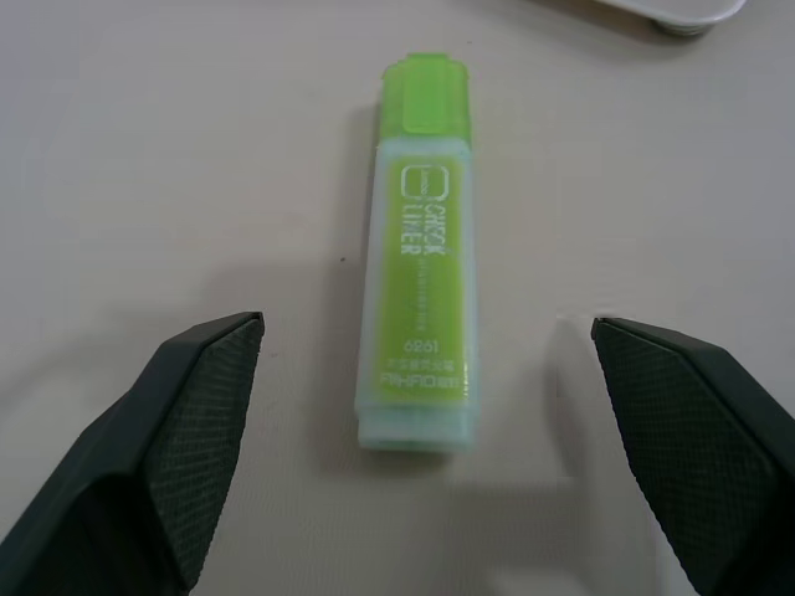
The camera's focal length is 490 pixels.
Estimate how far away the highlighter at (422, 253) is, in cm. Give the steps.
True size ≈ 2.3 cm
Edges: (367, 253), (473, 253)
Apparent size = 473 − 367 = 106 px
Distance from the camera = focal length × true size ÷ apparent size = 490 × 2.3 ÷ 106 = 10.6 cm
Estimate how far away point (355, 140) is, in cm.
14.2
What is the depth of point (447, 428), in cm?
8.8
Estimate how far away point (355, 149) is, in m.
0.141
